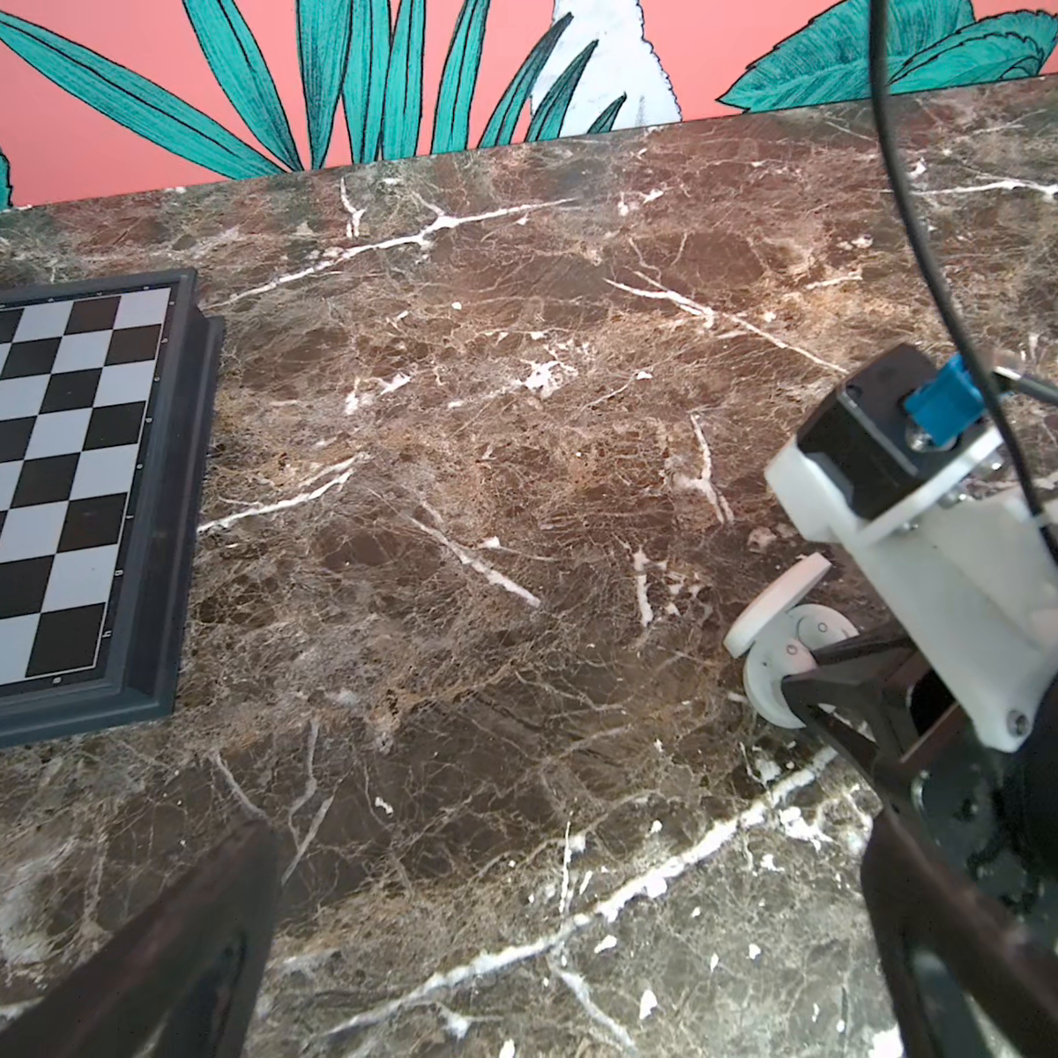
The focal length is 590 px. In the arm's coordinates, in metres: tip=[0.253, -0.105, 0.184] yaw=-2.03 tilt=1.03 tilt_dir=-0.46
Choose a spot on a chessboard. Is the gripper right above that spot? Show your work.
Chessboard: at (14, 626)
Where the gripper would land: (554, 891)
Error right in the image ≈ -0.235 m
Error up in the image ≈ 0.092 m
Image right, in the arm's axes = (cos(yaw), sin(yaw)) = (cos(-2.03), sin(-2.03)) = (-0.443, -0.896)
Image up, in the arm's axes = (-sin(yaw), cos(yaw)) = (0.896, -0.443)
Move = error right * image right + error up * image up = -0.235 * (-0.443, -0.896) + 0.092 * (0.896, -0.443) = (0.187, 0.170) m
Goal = tip + move = (0.253, -0.105) + (0.187, 0.170) = (0.440, 0.065) m
Distance to move = sqrt(0.187^2 + 0.170^2) = 0.253 m
Lined up (within 0.02 m)? 0.253 >= 0.02, so no
